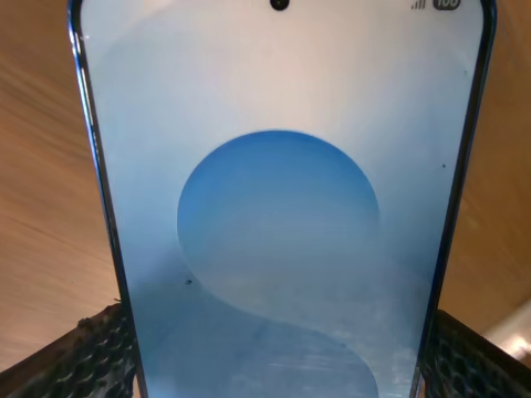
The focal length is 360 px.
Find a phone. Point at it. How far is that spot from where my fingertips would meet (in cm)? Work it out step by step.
Where the fingertips would meet: pixel (282, 326), depth ~ 9.5 cm
Phone: pixel (281, 110), depth ~ 6.8 cm
Forward = object depth - fingertip depth = 6.8 - 9.5 = -2.7 cm
Right of the fingertips ~ 0.0 cm
Down from the fingertips ~ -5.1 cm
Straight-line distance = sqrt(forward**2 + right**2 + down**2) = sqrt((-2.7)**2 + 0.0**2 + (-5.1)**2) = 5.8 cm
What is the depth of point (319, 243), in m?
0.08
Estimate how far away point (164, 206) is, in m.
0.08
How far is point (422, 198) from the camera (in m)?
0.07
